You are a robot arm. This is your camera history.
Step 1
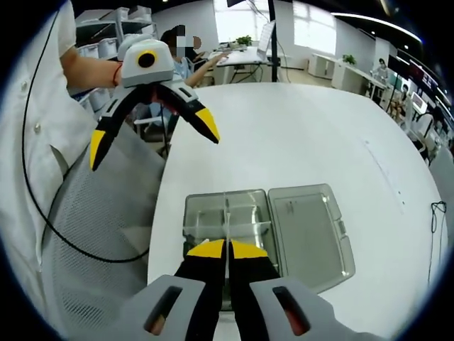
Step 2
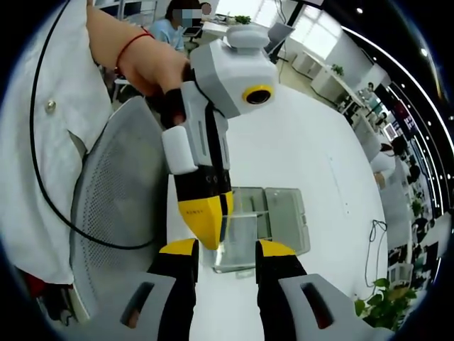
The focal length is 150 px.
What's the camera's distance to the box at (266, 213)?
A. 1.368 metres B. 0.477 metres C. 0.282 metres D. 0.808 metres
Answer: C. 0.282 metres
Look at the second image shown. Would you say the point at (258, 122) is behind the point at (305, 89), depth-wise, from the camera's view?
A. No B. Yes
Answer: A. No
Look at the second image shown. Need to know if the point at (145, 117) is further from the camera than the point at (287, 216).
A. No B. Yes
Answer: A. No
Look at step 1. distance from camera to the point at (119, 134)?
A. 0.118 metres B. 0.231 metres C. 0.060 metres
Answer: B. 0.231 metres
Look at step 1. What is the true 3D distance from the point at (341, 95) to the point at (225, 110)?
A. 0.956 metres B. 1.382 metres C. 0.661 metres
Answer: C. 0.661 metres
